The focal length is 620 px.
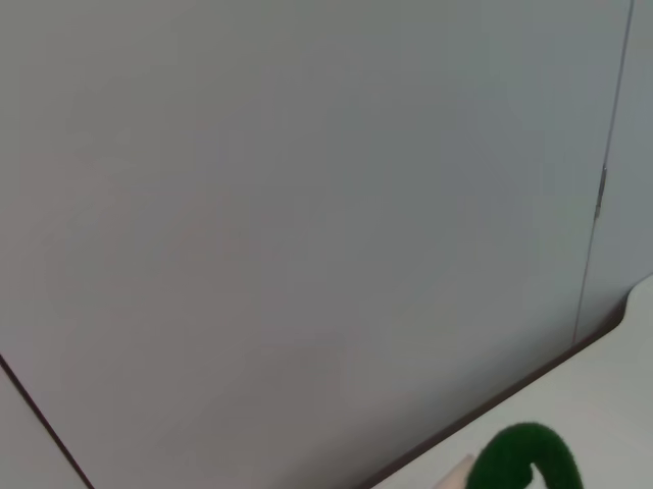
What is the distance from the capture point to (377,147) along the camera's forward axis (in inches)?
13.09

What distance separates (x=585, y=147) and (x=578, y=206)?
51mm

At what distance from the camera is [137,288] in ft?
0.987

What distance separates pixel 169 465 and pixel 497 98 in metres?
0.290

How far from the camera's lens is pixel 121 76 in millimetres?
248

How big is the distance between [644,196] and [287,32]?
1.171 feet

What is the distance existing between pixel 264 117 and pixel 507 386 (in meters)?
0.364

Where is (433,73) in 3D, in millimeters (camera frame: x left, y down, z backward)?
(-59, -91, -327)

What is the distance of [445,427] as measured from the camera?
52.1 centimetres

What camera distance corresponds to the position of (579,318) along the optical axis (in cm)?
54.7

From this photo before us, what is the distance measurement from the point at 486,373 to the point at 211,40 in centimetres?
36.6

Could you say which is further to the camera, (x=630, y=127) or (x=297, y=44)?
(x=630, y=127)

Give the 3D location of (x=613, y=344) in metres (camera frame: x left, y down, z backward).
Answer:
(-0.244, 0.081, -0.522)

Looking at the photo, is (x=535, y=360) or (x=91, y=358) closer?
(x=91, y=358)

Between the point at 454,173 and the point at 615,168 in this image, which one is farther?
the point at 615,168

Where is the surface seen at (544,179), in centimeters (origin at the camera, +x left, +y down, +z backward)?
(-15.1, -4.6, -42.2)

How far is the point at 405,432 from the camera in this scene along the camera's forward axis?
49.4 cm

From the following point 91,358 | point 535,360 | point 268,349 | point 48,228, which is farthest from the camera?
point 535,360

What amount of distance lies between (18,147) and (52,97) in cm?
2.4

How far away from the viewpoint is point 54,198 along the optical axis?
10.18 inches

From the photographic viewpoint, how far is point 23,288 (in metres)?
0.272

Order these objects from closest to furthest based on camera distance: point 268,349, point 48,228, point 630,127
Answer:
1. point 48,228
2. point 268,349
3. point 630,127

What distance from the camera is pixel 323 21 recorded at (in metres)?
0.280
